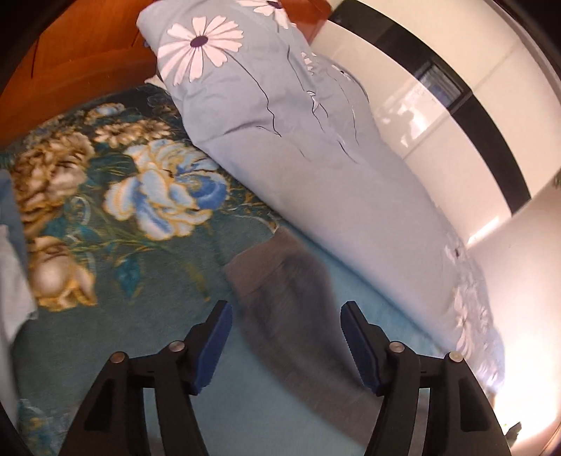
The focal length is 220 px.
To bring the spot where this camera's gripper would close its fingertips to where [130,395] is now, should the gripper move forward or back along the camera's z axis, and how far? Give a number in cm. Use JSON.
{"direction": "back", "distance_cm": 8.4}

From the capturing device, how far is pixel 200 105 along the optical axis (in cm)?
27.7

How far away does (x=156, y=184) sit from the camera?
0.262 meters

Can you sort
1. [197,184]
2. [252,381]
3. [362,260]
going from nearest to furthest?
[252,381]
[197,184]
[362,260]

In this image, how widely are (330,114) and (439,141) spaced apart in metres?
1.155

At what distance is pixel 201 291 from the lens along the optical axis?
0.225m

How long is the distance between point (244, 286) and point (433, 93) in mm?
1610

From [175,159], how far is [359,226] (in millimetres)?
333

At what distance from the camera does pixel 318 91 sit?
1.517 ft

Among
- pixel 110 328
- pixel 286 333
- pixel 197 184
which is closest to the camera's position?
pixel 110 328

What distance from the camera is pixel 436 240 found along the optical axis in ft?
1.948

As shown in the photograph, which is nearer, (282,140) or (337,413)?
(337,413)

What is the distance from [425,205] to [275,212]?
0.747m

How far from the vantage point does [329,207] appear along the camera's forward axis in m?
0.349

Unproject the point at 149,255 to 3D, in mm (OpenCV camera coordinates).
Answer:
(-153, 11, 213)

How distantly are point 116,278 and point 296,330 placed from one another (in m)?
0.223

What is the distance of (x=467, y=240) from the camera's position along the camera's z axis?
135.3cm

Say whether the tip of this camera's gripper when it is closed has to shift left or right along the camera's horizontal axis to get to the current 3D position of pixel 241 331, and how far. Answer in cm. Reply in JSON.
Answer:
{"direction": "left", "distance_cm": 4.7}

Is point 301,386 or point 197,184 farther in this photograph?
point 197,184

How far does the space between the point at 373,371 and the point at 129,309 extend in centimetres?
21.8

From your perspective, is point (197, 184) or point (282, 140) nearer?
point (197, 184)

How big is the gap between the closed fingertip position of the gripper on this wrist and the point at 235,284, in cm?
13.4

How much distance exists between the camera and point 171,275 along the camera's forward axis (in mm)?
216

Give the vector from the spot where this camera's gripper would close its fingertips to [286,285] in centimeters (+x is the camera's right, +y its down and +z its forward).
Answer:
(0.5, 1.8, 15.6)

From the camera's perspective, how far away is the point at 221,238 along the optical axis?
27.5 cm

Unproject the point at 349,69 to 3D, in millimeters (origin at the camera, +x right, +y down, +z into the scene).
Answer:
(437, -1175, 1034)

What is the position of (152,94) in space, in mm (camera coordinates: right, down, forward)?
(-312, -359, 344)
